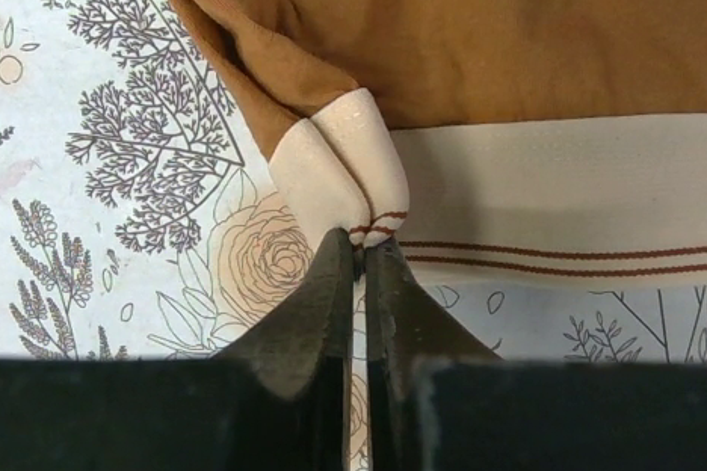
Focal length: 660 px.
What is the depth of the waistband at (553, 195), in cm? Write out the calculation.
Real span ≈ 4.1 cm
Opposite edges: (550, 283), (557, 122)
Span in the image = sqrt((557 - 550)^2 + (283 - 122)^2) = 161 px
Distance = focal length * real span / span in the image = 660 * 4.1 / 161 = 16.8 cm
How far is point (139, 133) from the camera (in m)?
0.171
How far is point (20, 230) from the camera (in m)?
0.177
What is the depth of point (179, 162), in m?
0.171
